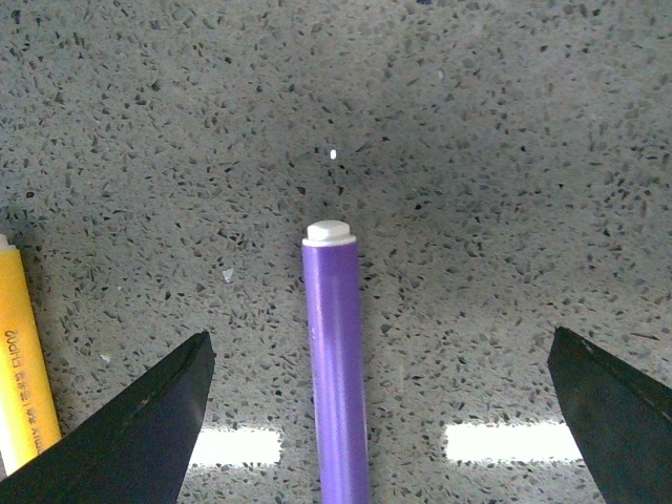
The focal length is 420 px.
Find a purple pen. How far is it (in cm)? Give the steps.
Pixel: (336, 358)
Edges: (311, 363), (362, 361)
Span in the image = √((362 − 311)² + (363 − 361)²) = 51 px
True span ≈ 1.5 cm
Distance = focal length × true span ÷ span in the image = 420 × 1.5 ÷ 51 = 12.4 cm
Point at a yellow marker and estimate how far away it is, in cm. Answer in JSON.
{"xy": [23, 362], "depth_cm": 13.0}
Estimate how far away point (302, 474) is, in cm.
14.1
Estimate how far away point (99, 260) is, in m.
0.134
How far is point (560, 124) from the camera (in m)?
0.120
